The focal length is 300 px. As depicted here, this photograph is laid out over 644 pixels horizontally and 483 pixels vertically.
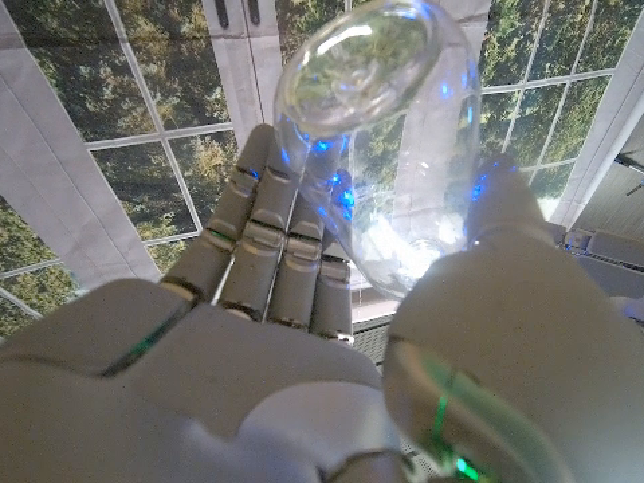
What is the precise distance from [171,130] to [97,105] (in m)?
0.10

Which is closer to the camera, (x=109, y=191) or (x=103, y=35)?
(x=103, y=35)

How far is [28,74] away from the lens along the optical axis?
43.5 centimetres

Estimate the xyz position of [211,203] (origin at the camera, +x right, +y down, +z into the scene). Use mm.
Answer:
(-220, -70, 616)

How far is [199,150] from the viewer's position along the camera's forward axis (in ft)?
1.80

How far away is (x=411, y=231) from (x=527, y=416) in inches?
2.83

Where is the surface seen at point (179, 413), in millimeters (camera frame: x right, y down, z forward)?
(-25, 28, 53)

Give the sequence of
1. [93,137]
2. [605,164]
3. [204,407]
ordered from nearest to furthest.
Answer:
[204,407] < [93,137] < [605,164]

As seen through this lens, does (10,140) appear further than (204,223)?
No

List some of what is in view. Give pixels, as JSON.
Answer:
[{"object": "clear bottle", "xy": [384, 134]}]

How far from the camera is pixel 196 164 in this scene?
563mm

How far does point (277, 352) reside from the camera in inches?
2.58

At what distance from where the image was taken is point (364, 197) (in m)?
0.11

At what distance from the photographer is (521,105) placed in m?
0.65

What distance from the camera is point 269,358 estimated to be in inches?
2.51

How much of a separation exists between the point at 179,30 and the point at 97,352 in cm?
51.3

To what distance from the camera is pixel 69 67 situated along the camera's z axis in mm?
441

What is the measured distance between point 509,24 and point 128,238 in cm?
81.9
